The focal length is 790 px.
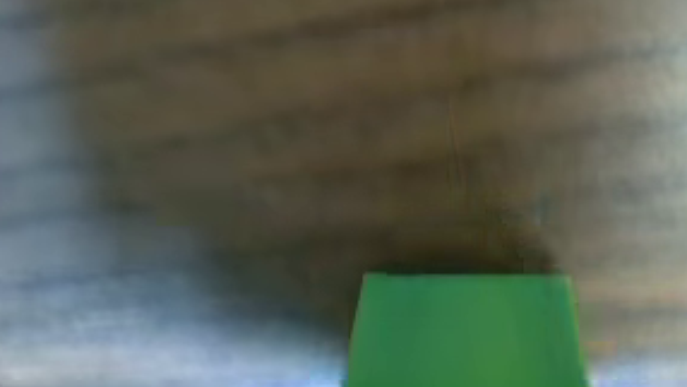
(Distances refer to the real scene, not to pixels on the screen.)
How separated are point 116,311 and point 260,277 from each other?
0.072 feet

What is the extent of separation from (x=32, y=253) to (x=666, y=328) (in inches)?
3.46

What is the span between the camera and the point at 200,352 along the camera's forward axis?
0.386 ft

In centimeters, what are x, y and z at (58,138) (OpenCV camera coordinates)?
(-3.5, -0.7, 10.4)

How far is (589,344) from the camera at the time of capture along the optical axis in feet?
0.35

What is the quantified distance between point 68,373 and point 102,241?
25mm

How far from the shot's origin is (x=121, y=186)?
10.6cm

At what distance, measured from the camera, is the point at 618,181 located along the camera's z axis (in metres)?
0.10

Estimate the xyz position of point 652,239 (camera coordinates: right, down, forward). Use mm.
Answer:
(41, 6, 99)

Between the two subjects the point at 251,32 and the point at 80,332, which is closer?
the point at 251,32

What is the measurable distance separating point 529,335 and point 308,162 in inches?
1.38

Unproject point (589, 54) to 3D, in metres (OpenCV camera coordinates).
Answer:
(0.029, -0.016, 0.089)

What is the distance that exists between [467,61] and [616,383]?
0.05 metres

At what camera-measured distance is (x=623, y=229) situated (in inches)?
3.89

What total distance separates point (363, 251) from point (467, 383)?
0.099ft

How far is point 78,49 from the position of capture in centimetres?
9.8

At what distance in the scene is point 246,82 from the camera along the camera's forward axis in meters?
0.10

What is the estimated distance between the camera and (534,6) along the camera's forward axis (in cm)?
8.7

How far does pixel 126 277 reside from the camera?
11.3 cm

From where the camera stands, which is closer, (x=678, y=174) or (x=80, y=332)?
(x=678, y=174)
